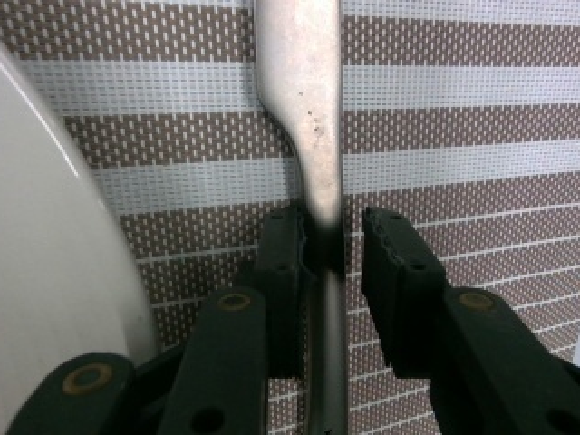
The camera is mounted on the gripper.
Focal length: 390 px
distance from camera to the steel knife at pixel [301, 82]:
8.0 centimeters
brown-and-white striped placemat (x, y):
[477, 116]
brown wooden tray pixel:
not found
